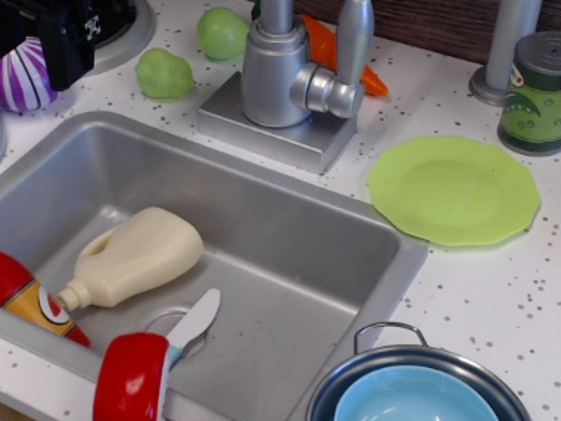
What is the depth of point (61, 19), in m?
0.448
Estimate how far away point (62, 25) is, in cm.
45.1
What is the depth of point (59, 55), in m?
0.462
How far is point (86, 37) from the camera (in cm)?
45.4
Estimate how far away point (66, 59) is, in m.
0.466
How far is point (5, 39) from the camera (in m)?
0.512
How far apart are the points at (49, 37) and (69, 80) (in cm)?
3.0
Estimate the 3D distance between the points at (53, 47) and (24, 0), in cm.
3.1
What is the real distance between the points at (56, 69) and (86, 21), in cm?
3.7
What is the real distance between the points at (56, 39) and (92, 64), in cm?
4.0
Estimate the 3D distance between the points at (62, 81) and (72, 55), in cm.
1.6
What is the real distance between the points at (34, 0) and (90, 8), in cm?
2.9
